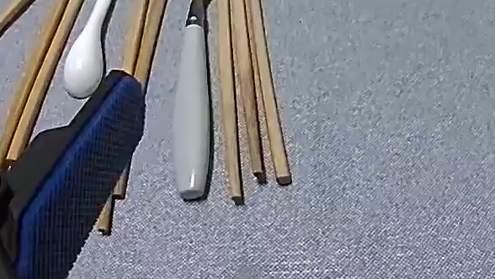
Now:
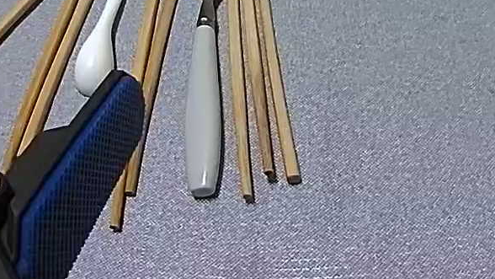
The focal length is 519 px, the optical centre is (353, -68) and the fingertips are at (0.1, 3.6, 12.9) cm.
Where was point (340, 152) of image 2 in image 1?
[331, 152]
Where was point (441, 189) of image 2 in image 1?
[434, 189]
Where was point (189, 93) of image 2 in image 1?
[178, 95]
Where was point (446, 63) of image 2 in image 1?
[439, 61]
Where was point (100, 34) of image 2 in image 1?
[89, 35]
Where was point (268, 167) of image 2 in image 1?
[257, 168]
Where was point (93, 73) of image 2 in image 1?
[82, 75]
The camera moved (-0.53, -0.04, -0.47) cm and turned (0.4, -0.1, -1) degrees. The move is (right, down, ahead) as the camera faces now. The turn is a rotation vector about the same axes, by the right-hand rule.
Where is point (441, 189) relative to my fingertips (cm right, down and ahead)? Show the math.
Match in image 1: (434, 189)
Lens distortion: too large to triangulate
Depth by eye ≈ 19.7 cm
Right of the camera ≈ 3.7 cm
Down from the camera ≈ 10.8 cm
Offset = (right, down, depth) − fingertips = (3.7, 10.8, 19.7) − (0.1, 3.6, 12.9) = (3.6, 7.2, 6.8) cm
Between the fingers? no
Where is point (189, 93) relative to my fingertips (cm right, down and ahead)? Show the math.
Match in image 1: (178, 95)
Lens distortion: too large to triangulate
Depth by eye ≈ 22.6 cm
Right of the camera ≈ -7.7 cm
Down from the camera ≈ 7.6 cm
Offset = (right, down, depth) − fingertips = (-7.7, 7.6, 22.6) − (0.1, 3.6, 12.9) = (-7.8, 4.0, 9.7) cm
Between the fingers? no
